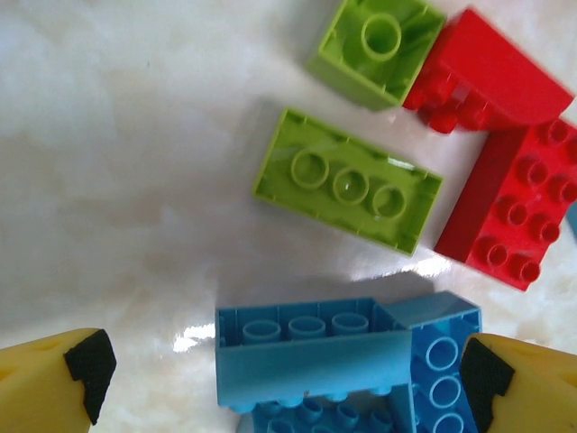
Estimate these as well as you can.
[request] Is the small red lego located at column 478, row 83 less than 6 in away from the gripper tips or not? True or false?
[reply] true
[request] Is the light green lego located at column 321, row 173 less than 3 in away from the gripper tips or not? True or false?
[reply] true
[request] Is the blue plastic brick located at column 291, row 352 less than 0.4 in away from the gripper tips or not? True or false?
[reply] false
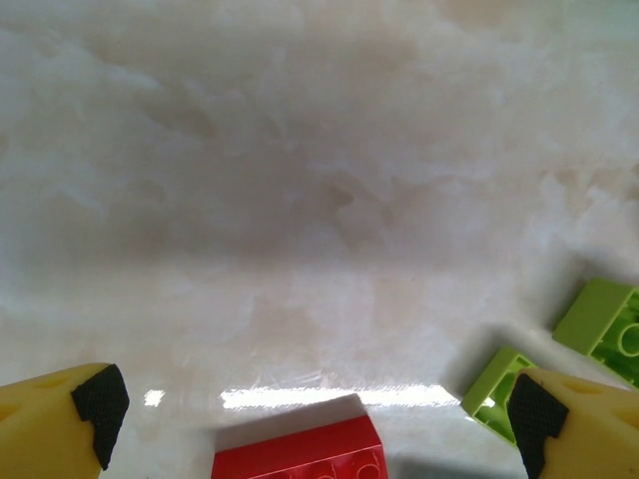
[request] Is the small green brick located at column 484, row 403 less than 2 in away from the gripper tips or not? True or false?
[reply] false
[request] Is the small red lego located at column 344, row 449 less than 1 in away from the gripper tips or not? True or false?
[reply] false
